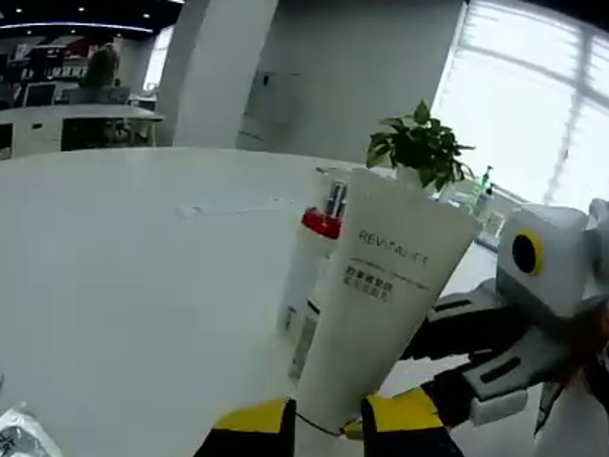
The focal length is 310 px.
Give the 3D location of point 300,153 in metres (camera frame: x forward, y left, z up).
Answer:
(3.041, 0.049, 0.748)

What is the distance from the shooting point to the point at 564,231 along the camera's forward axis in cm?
12.1

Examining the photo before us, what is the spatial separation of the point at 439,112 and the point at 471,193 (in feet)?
4.00

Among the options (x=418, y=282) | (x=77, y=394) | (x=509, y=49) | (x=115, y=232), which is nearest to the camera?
(x=418, y=282)

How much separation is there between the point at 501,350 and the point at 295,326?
7.04 inches

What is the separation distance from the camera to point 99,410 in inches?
6.17

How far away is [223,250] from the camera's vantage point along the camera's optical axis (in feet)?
1.40

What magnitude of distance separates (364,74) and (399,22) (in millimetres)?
616

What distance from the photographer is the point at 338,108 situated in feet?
8.94

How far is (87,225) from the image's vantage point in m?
0.38

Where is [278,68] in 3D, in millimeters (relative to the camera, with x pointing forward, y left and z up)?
(3114, 312, 1780)

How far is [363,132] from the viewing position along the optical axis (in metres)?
2.60

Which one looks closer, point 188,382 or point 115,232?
point 188,382

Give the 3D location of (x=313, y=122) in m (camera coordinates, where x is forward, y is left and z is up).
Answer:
(2.907, -0.076, 1.033)

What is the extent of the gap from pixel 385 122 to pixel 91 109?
229.1 centimetres

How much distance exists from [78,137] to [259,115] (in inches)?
76.29

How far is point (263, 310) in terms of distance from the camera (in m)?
0.32

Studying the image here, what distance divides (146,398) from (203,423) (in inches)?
1.88

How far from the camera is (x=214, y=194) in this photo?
2.066ft

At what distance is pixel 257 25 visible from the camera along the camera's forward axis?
7.697ft

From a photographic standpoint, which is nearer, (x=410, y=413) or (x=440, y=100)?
(x=410, y=413)

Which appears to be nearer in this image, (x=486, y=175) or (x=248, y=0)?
(x=486, y=175)

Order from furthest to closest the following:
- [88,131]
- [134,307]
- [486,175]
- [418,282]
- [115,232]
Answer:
[88,131] > [486,175] > [115,232] > [134,307] > [418,282]
